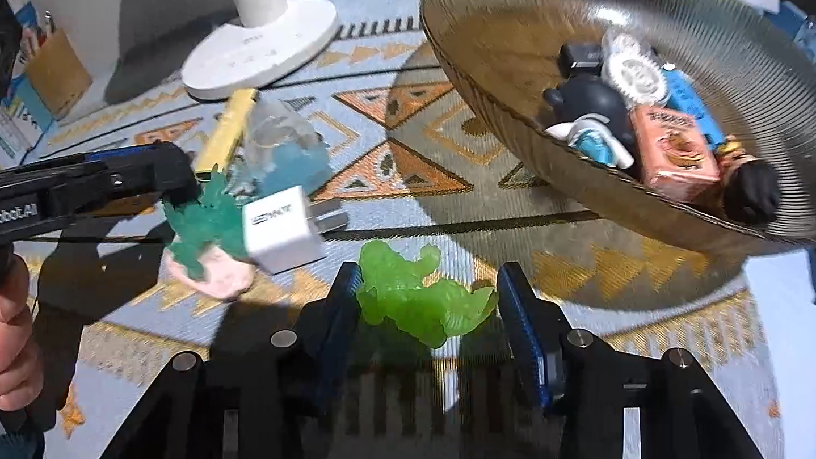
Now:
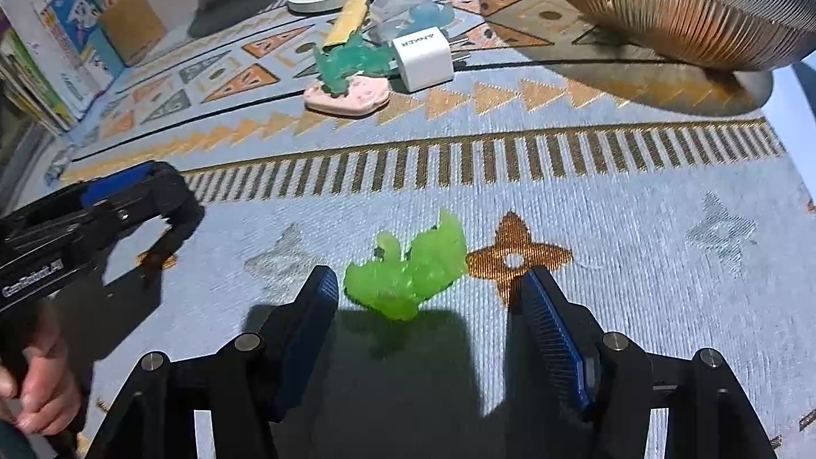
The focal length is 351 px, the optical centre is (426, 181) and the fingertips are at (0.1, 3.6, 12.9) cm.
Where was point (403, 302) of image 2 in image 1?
out of view
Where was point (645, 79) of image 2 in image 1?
[594, 250]
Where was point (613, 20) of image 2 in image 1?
[537, 172]
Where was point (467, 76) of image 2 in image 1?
[344, 252]
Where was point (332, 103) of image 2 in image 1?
[191, 283]
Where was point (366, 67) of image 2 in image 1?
[225, 235]
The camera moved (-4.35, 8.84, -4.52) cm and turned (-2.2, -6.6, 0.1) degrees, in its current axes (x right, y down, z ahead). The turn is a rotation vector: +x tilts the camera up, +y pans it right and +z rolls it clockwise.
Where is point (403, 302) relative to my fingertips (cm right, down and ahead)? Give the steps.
Same point in image 1: out of view, so can't triangulate
Depth by eye ~ 12.1 cm
Right of the camera ~ -0.8 cm
Down from the camera ~ 4.4 cm
Offset = (right, down, depth) - fingertips = (-0.8, 4.4, 12.1) - (0.1, 3.6, 12.9) = (-0.9, 0.8, -0.8) cm
Between the fingers? yes
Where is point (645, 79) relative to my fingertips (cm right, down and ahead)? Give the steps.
Same point in image 1: (594, 250)
Lens distortion: too large to triangulate
Depth by eye ~ 17.7 cm
Right of the camera ~ 13.4 cm
Down from the camera ~ -6.2 cm
Offset = (right, down, depth) - fingertips = (13.4, -6.2, 17.7) - (0.1, 3.6, 12.9) = (13.3, -9.8, 4.8) cm
Between the fingers? no
